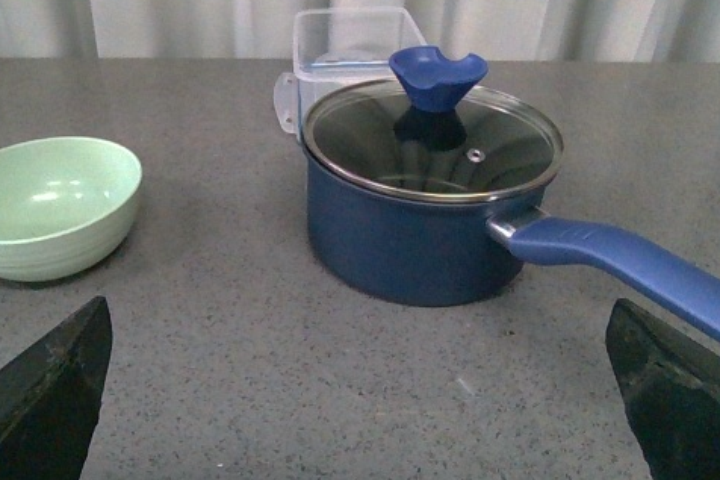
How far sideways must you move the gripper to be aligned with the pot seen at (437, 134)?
right: 7.8 centimeters

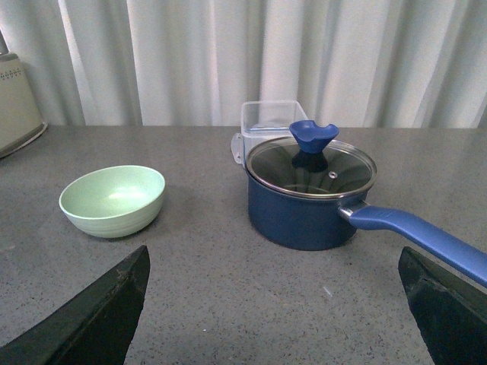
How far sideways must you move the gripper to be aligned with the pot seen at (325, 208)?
right: 8.1 centimeters

